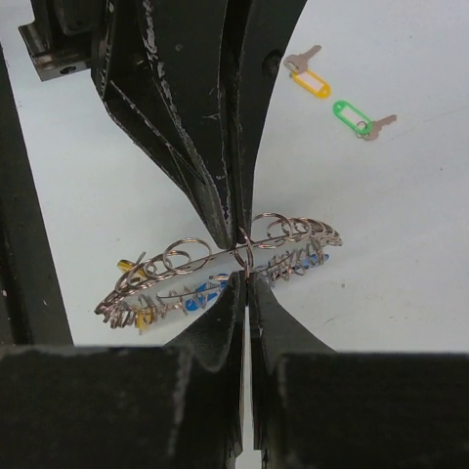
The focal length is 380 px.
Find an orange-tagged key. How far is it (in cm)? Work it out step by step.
Position in the image: (308, 80)
Endpoints: (300, 74), (330, 95)
Size in pixels = √((330 − 300)² + (95 − 74)²) = 37 px
True size ≈ 4.0 cm
Depth = focal length × true size / size in pixels = 380 × 4.0 / 37 = 41.1 cm
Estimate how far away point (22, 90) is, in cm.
37.0
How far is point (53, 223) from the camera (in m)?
0.345
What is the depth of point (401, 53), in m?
0.459
